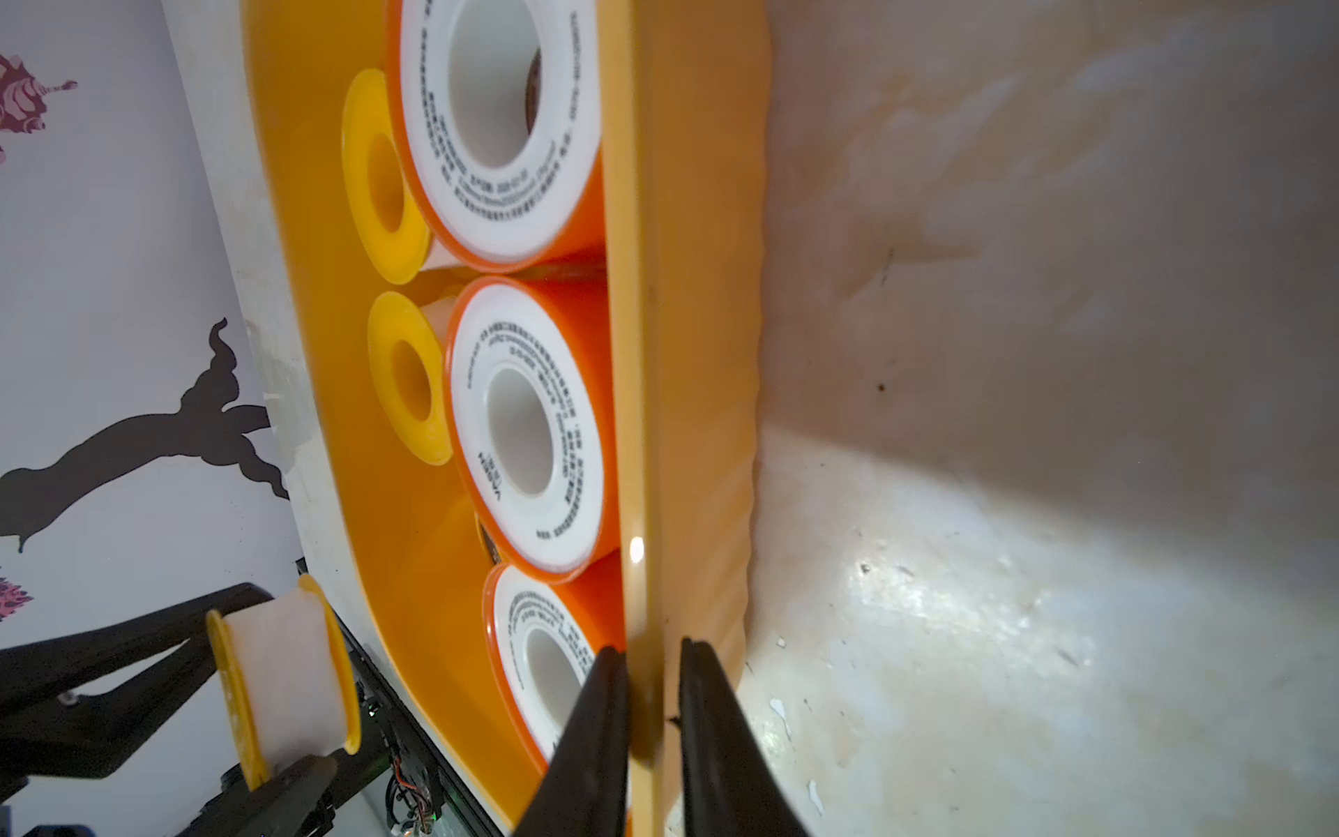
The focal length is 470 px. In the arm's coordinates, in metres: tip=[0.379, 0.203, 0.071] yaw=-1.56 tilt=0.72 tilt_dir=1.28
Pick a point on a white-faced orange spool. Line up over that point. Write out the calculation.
White-faced orange spool: at (527, 333)
Spot straight below the gripper: (658, 672)
Error right in the picture ≈ -0.041 m
Error up in the picture ≈ 0.060 m
Picture right, in the arm's axes = (cos(yaw), sin(yaw)) = (cos(-1.56), sin(-1.56)) = (0.011, -1.000)
Picture up, in the arm's axes = (-sin(yaw), cos(yaw)) = (1.000, 0.011)
Move = error right × picture right + error up × picture up = -0.041 × (0.011, -1.000) + 0.060 × (1.000, 0.011) = (0.060, 0.042) m
Target = tip + move = (0.379, 0.203) + (0.060, 0.042) = (0.439, 0.245) m
Distance to move = √(0.060² + 0.042²) = 0.073 m
Lined up to begin with (within 0.02 m)? 0.073 ≥ 0.02, so no
